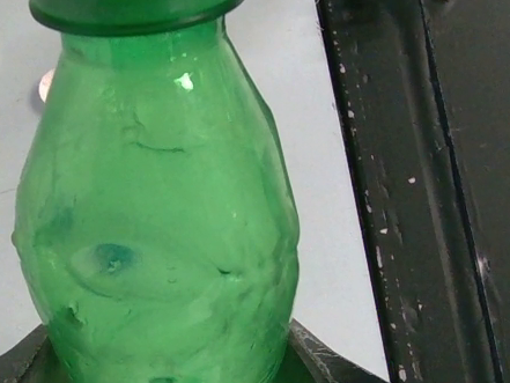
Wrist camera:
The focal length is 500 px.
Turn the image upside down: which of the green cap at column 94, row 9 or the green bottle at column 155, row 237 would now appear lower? The green cap.
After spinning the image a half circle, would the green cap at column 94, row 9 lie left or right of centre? Right.
